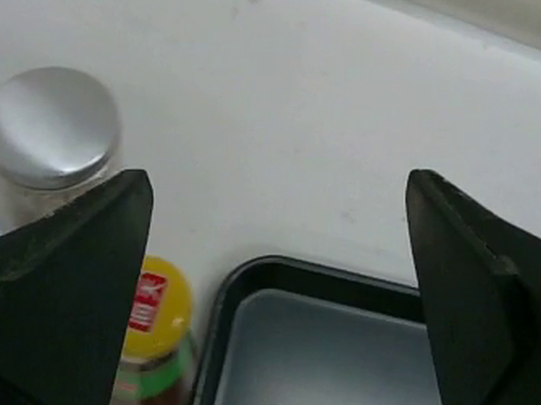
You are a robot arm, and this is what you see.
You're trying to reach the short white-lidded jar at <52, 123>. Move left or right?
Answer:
left
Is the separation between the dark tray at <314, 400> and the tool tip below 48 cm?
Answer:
yes
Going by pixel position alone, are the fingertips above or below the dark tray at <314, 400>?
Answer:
above
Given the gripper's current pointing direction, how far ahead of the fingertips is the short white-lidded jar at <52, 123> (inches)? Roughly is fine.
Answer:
approximately 3 in
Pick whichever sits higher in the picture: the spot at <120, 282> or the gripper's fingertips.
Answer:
the gripper's fingertips
